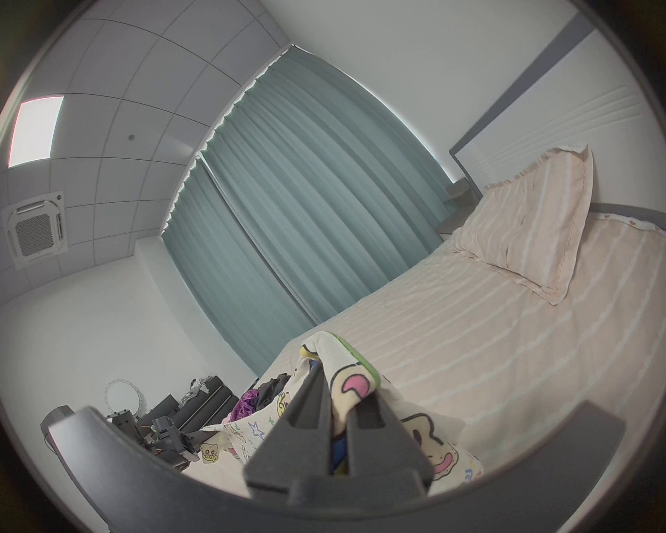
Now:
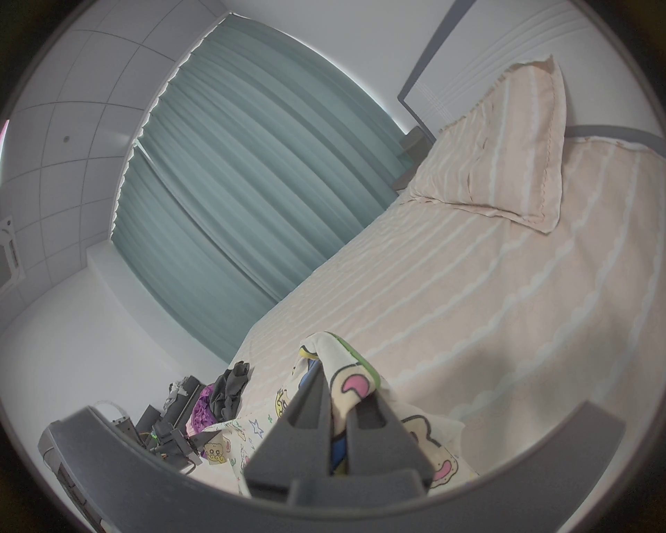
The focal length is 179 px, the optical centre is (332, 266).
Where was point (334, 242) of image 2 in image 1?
[379, 278]
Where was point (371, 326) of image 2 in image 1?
[421, 358]
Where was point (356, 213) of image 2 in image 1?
[402, 253]
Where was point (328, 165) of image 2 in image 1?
[380, 205]
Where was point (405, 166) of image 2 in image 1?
[449, 211]
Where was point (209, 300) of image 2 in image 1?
[250, 310]
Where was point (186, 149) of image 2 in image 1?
[249, 171]
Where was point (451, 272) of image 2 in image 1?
[485, 325]
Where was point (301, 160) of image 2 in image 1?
[357, 198]
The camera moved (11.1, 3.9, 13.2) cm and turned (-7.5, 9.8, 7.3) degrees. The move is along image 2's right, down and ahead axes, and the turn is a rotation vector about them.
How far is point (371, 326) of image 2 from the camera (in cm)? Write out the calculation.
In image 1: (421, 358)
Lens distortion: too large to triangulate
Depth ~ 35.9 cm
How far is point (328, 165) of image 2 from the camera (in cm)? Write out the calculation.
In image 1: (380, 205)
Lens distortion: too large to triangulate
Depth ~ 121.1 cm
